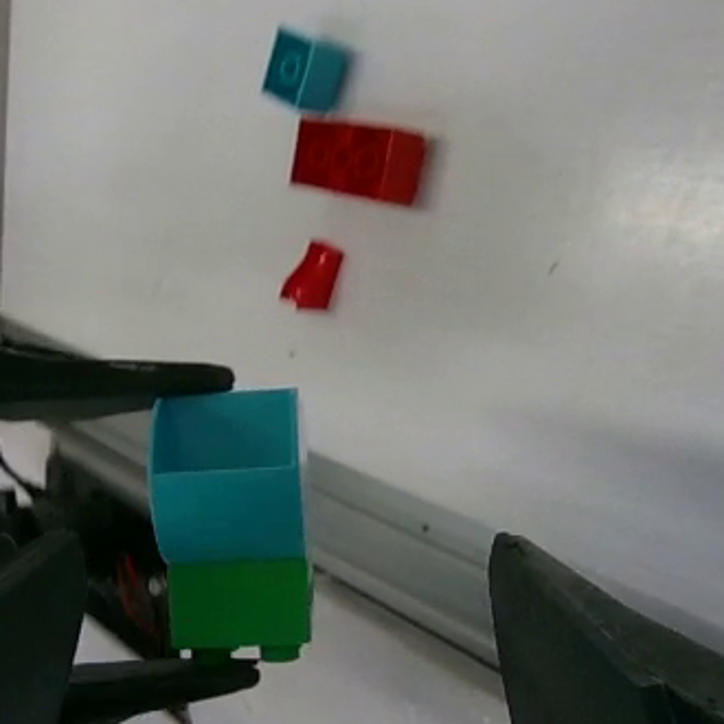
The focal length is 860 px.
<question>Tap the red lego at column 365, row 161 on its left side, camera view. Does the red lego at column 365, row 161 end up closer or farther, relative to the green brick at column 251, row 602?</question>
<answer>farther</answer>
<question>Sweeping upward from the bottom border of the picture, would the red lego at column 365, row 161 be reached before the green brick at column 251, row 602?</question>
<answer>no</answer>
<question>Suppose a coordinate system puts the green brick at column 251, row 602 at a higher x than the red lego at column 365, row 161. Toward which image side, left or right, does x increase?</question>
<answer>left</answer>
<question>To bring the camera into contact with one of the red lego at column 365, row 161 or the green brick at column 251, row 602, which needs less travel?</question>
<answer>the green brick</answer>
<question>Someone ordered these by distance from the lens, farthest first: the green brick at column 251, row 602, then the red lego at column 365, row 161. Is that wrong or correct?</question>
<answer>wrong</answer>
